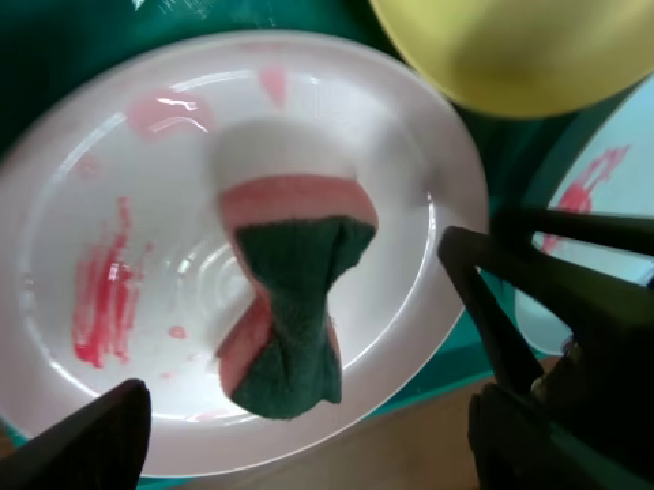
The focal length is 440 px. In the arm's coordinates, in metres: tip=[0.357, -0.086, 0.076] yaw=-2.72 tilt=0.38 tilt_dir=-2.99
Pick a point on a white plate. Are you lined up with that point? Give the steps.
White plate: pixel (100, 183)
Spot straight below the gripper: (245, 264)
Gap right in the picture ~ -0.038 m
Gap up in the picture ~ 0.023 m
Picture right, in the arm's axes = (cos(yaw), sin(yaw)) = (cos(-2.72), sin(-2.72)) = (-0.912, -0.409)
Picture up, in the arm's axes = (-sin(yaw), cos(yaw)) = (0.409, -0.912)
Move = gap right * picture right + gap up * picture up = -0.038 * (-0.912, -0.409) + 0.023 * (0.409, -0.912) = (0.044, -0.005) m
New position = tip + move = (0.357, -0.086) + (0.044, -0.005) = (0.401, -0.091) m
Length of the move = sqrt(0.044**2 + (-0.005)**2) = 0.044 m
Lined up (within 0.02 m)? 0.044 >= 0.02, so no
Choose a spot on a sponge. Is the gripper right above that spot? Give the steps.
Sponge: pixel (300, 218)
Spot straight below the gripper: (245, 264)
Gap right in the picture ~ 0.019 m
Gap up in the picture ~ 0.013 m
Picture right, in the arm's axes = (cos(yaw), sin(yaw)) = (cos(-2.72), sin(-2.72)) = (-0.912, -0.409)
Picture up, in the arm's axes = (-sin(yaw), cos(yaw)) = (0.409, -0.912)
Move = gap right * picture right + gap up * picture up = 0.019 * (-0.912, -0.409) + 0.013 * (0.409, -0.912) = (-0.012, -0.020) m
New position = tip + move = (0.357, -0.086) + (-0.012, -0.020) = (0.345, -0.106) m
Length of the move = sqrt((-0.012)**2 + (-0.020)**2) = 0.023 m
Lined up (within 0.02 m)? 0.023 >= 0.02, so no
